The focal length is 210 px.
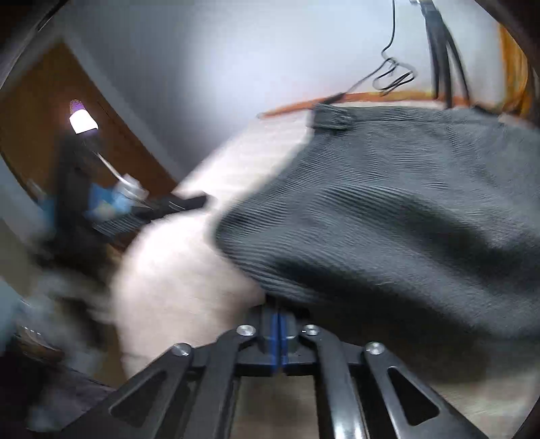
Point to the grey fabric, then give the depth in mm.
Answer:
(387, 209), 108 mm

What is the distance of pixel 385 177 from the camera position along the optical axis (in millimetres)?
148

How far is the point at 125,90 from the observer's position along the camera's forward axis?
83.9 centimetres

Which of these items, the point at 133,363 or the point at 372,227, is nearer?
the point at 372,227

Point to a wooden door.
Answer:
[40, 112]

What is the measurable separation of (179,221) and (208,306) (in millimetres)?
197

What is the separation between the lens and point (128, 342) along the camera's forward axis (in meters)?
0.192

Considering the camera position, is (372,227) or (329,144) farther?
(329,144)

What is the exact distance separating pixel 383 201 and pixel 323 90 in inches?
16.30

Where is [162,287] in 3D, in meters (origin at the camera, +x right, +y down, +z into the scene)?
(-0.134, 0.067, 0.228)

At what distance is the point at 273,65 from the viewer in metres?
0.385

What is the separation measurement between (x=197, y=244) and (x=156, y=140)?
4.751 feet

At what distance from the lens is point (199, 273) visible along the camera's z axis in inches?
8.34

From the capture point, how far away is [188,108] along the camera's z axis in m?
0.742

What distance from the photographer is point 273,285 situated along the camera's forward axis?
107 millimetres

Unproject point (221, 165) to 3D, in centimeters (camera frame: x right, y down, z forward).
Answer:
(-10.0, -13.7, 40.1)

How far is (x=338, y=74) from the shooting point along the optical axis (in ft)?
1.058

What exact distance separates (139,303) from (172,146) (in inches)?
50.63

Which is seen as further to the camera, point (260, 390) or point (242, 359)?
point (260, 390)
